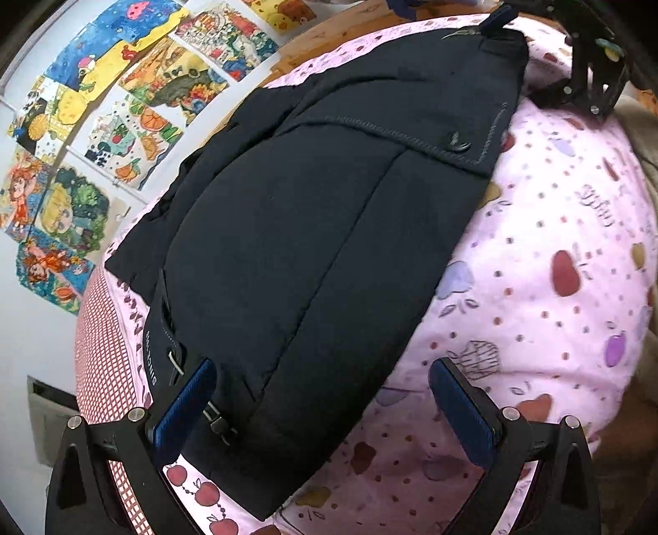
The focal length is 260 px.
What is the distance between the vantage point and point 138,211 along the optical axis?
0.723 metres

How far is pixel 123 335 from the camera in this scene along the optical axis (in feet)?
1.000

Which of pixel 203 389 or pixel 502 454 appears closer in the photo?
pixel 502 454

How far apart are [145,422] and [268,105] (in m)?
0.419

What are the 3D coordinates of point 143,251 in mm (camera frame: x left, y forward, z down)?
(331, 379, -35)

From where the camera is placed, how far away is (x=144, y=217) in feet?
1.392

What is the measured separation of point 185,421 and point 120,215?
3.103ft

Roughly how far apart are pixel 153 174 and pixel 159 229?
19.99 inches

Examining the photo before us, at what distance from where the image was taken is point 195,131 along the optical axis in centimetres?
74.4

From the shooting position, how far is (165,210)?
0.417 meters

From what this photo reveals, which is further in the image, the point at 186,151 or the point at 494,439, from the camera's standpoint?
the point at 186,151

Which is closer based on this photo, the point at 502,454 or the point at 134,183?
the point at 502,454

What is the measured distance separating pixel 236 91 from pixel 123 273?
78.3 cm

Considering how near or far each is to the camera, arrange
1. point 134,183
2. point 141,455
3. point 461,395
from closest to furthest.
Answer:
point 141,455 → point 461,395 → point 134,183

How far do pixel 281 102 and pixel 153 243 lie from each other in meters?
0.321

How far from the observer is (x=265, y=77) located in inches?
31.48

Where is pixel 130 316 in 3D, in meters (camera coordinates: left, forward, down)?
(0.333, 0.335, 0.075)

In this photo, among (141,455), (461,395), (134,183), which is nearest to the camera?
(141,455)

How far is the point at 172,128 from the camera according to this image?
0.687 metres

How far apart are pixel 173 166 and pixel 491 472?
1.008 metres

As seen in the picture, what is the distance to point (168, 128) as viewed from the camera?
67.8 centimetres

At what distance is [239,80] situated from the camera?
0.750 m

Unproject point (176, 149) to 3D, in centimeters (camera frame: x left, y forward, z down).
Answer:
(53.1, 72.9, -42.8)
